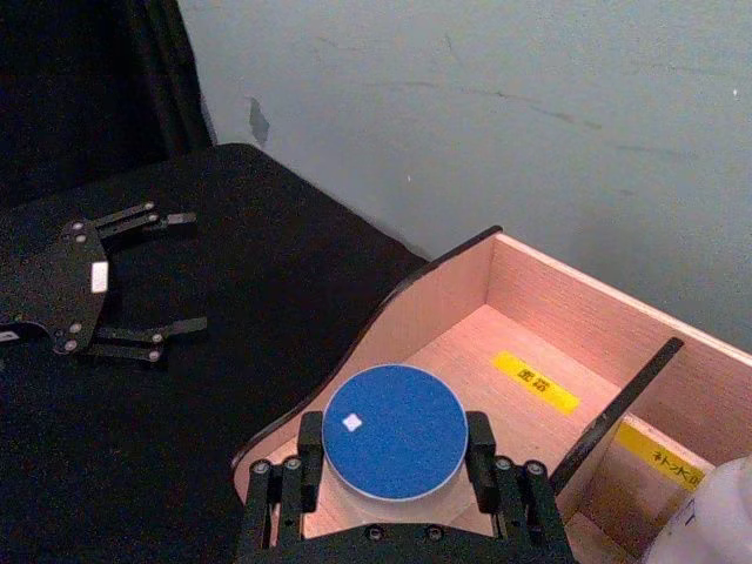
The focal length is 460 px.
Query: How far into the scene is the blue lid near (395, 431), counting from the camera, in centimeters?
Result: The depth is 14.8 cm.
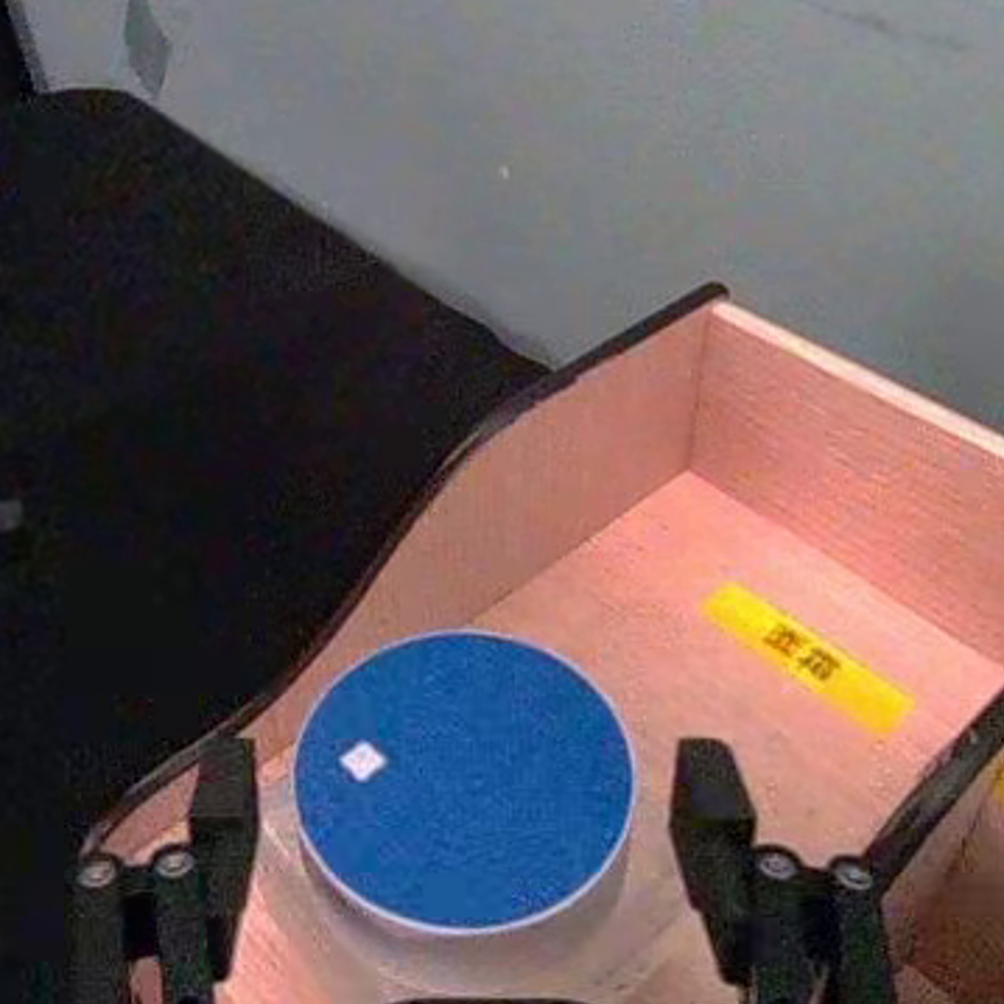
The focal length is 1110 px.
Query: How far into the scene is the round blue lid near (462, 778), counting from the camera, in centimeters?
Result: The depth is 14.9 cm.
